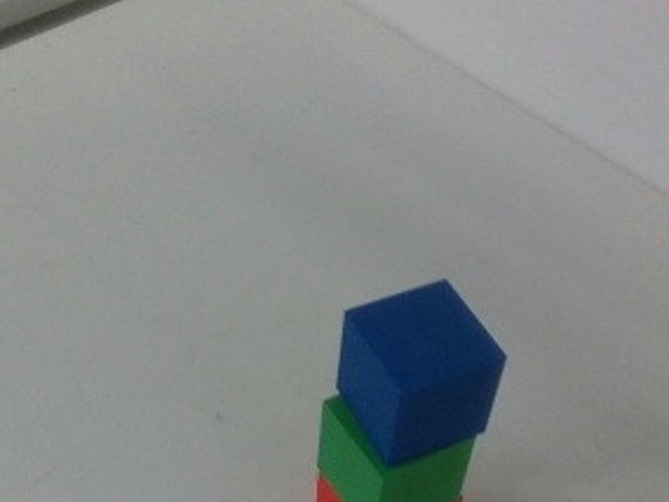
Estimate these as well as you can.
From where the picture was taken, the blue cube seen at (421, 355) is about 424 mm away.
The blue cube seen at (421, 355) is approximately 69 mm in width.
